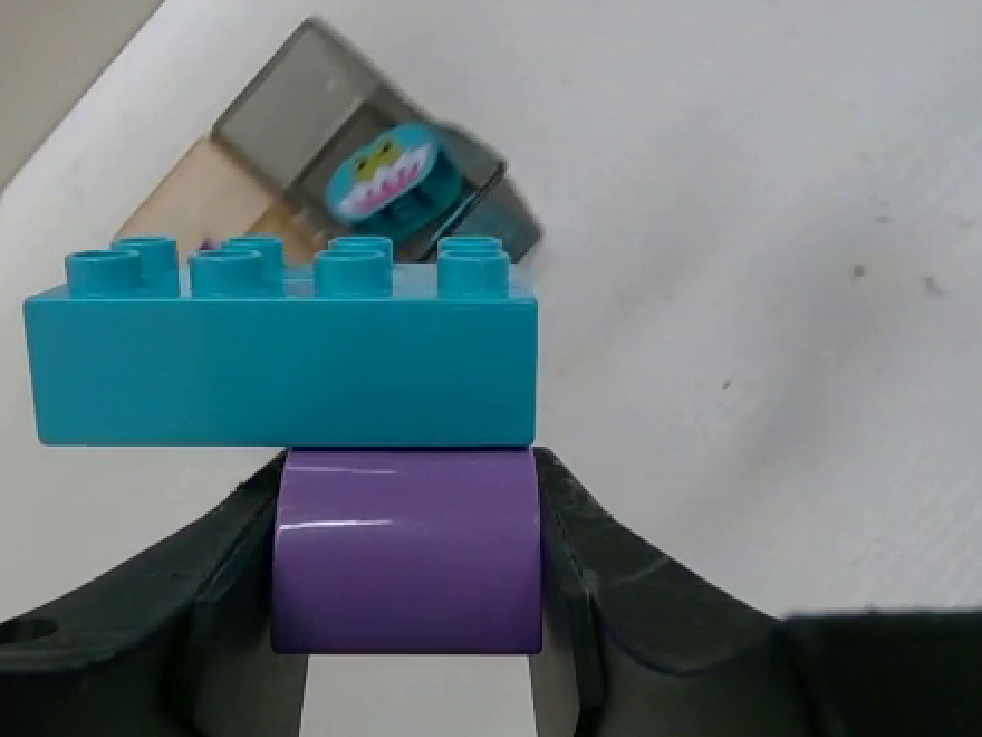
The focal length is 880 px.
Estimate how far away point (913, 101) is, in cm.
36.9
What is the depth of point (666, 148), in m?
0.409
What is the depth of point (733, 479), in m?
0.352
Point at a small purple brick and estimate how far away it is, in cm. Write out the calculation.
Pixel: (407, 548)
Edges: (407, 452), (407, 653)
Apparent size = 653 − 452 = 201 px
Physical size ≈ 2.3 cm
Depth = focal length × physical size / apparent size = 880 × 2.3 / 201 = 10.1 cm
